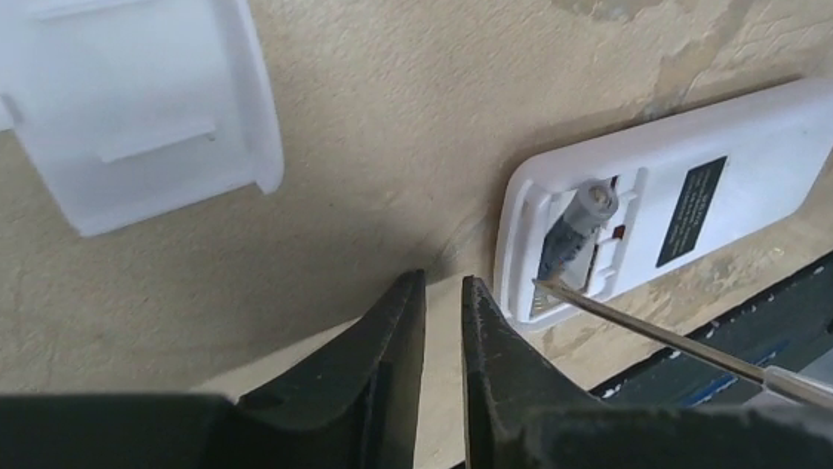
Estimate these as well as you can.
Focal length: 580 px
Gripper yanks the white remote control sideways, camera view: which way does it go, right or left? left
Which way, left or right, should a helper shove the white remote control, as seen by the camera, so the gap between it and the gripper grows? right
